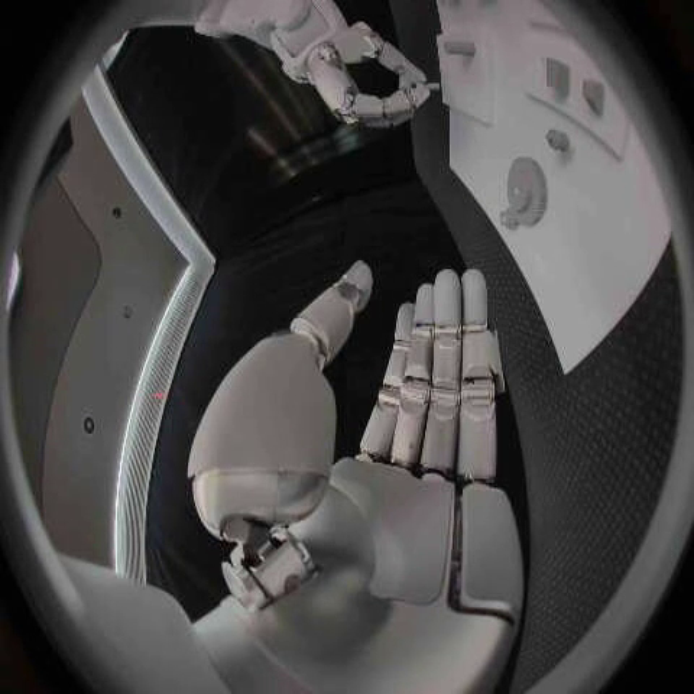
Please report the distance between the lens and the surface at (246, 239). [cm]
166.6

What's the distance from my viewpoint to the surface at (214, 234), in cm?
163.0

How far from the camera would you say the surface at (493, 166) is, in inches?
6.9

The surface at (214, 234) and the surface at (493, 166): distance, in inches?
89.5

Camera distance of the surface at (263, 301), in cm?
121.4

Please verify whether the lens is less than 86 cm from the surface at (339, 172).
nope

